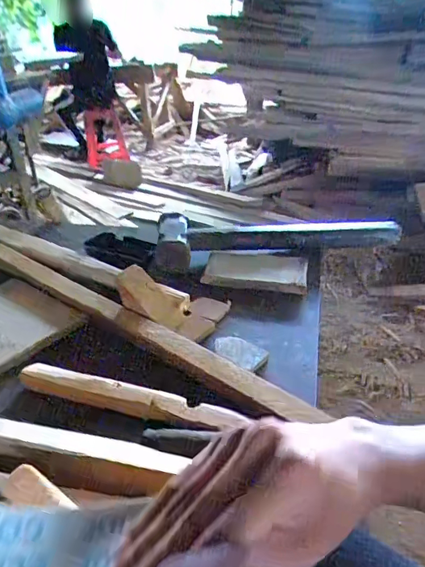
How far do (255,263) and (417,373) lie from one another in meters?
1.177

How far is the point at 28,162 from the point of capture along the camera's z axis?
234.0 centimetres

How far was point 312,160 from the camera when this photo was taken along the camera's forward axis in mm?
2693

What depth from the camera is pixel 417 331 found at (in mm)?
1654

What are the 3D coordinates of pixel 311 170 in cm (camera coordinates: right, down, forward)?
(60.1, -68.8, 275.0)

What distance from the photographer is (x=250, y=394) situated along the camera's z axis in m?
0.397

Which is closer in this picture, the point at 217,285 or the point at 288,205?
the point at 217,285

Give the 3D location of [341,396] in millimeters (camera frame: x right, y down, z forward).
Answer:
(417, 366, 1463)

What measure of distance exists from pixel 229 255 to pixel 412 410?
1.141 meters

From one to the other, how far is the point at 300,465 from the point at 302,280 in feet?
1.294

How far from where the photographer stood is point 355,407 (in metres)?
1.442

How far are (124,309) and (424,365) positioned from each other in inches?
54.60

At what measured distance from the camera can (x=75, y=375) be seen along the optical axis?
432 millimetres

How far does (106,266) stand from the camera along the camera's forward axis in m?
0.603

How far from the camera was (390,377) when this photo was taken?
1.553 meters

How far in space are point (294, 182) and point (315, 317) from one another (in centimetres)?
247.5

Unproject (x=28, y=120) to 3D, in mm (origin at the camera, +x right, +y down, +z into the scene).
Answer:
(-886, -785, 2186)

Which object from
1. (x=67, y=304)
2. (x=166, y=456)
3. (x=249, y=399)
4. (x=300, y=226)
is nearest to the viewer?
(x=166, y=456)

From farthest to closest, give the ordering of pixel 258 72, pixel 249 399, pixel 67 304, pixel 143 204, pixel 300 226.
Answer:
pixel 143 204 > pixel 258 72 > pixel 300 226 > pixel 67 304 > pixel 249 399

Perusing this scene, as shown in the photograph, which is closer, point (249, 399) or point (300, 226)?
point (249, 399)

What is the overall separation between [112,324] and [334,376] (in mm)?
1210

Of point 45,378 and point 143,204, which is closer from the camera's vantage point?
point 45,378

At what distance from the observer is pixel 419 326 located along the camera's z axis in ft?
5.342
